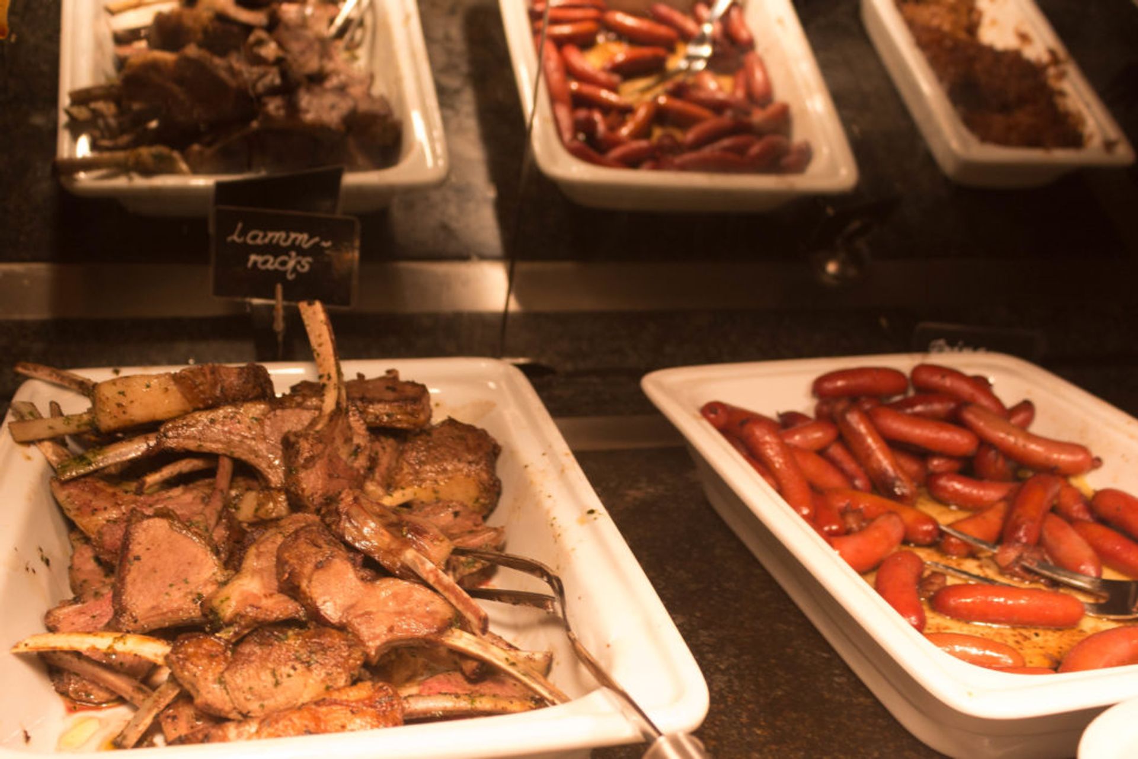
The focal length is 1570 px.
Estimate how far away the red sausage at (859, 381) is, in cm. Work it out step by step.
Opposite edges: (811, 385), (909, 383)
Real size ≈ 6.1 cm
Size in the image = √((909 − 811)² + (385 − 383)²) = 98 px
Distance = focal length × real size ÷ size in the image = 1570 × 6.1 ÷ 98 = 97.7 cm
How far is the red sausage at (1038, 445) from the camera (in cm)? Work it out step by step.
Opposite edges: (959, 413), (1098, 467)
Real size ≈ 9.1 cm
Size in the image = √((1098 − 959)² + (467 − 413)²) = 149 px
Distance = focal length × real size ÷ size in the image = 1570 × 9.1 ÷ 149 = 95.9 cm
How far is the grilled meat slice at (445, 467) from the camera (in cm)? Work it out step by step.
Opposite edges: (373, 478), (499, 478)
Real size ≈ 6.8 cm
Size in the image = 499 − 373 = 126 px
Distance = focal length × real size ÷ size in the image = 1570 × 6.8 ÷ 126 = 84.7 cm
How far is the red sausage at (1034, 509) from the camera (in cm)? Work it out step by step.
Opposite edges: (1044, 473), (1013, 546)
Real size ≈ 4.6 cm
Size in the image = √((1044 − 1013)² + (546 − 473)²) = 79 px
Distance = focal length × real size ÷ size in the image = 1570 × 4.6 ÷ 79 = 91.4 cm
